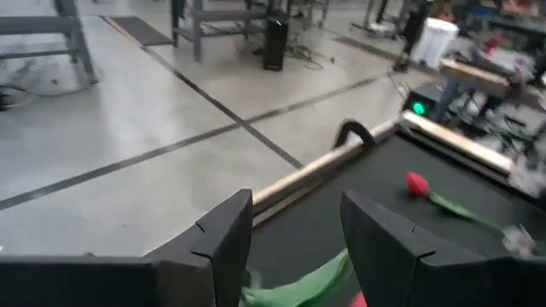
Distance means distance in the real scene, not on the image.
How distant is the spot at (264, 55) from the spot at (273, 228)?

about 3.38 m

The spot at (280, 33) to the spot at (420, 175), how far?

about 3.13 m

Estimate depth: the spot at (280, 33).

about 3.36 m

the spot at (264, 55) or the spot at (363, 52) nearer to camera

the spot at (264, 55)

